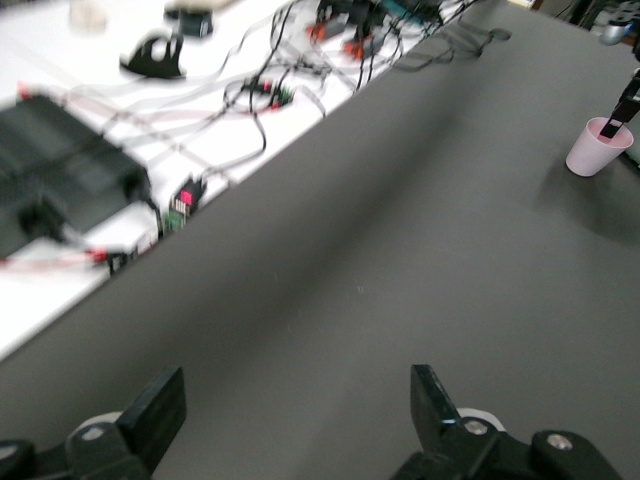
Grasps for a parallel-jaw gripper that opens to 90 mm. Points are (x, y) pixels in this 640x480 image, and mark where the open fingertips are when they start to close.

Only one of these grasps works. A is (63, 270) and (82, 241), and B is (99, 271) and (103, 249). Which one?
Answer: B

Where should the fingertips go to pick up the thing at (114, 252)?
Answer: [[102, 272], [108, 246]]

